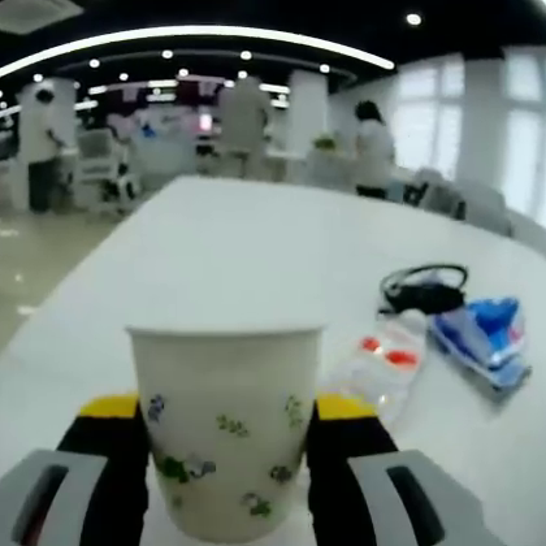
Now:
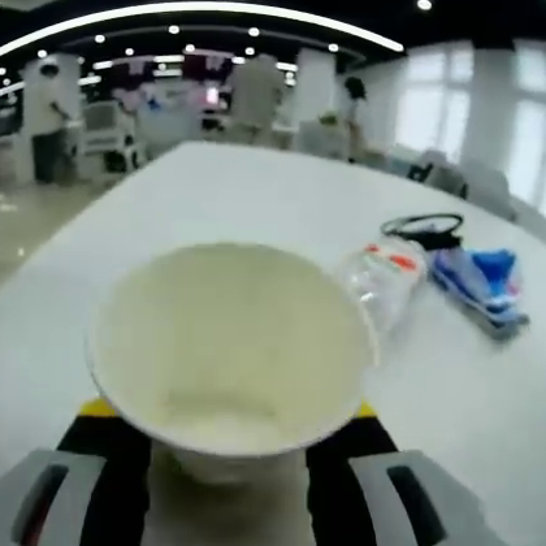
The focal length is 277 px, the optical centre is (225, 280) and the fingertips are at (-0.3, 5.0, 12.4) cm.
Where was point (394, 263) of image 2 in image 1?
[399, 359]
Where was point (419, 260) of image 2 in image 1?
[419, 343]
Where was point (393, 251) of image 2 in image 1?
[393, 345]
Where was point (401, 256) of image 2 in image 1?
[401, 350]
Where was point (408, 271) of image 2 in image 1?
[409, 364]
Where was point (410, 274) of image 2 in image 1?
[414, 369]
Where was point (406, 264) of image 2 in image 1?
[406, 359]
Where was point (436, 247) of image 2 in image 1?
[438, 311]
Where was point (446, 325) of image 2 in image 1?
[446, 396]
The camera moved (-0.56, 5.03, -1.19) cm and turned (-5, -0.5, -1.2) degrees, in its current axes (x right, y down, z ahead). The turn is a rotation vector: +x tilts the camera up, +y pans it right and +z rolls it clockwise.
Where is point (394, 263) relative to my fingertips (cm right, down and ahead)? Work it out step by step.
Match in image 1: (399, 359)
Lens distortion: too large to triangulate
Depth by eye ~ 15.5 cm
Right of the camera ~ 10.9 cm
Down from the camera ~ -1.1 cm
Offset = (right, down, depth) - fingertips = (10.9, -1.1, 15.5) - (-0.3, 5.0, 12.4) = (11.2, -6.1, 3.1) cm
Would the fingertips close on that exact spot? no
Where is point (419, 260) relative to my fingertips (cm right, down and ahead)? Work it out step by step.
Match in image 1: (419, 343)
Lens distortion: too large to triangulate
Depth by eye ~ 17.0 cm
Right of the camera ~ 14.5 cm
Down from the camera ~ -1.4 cm
Offset = (right, down, depth) - fingertips = (14.5, -1.4, 17.0) - (-0.3, 5.0, 12.4) = (14.8, -6.4, 4.6) cm
Would the fingertips close on that exact spot? no
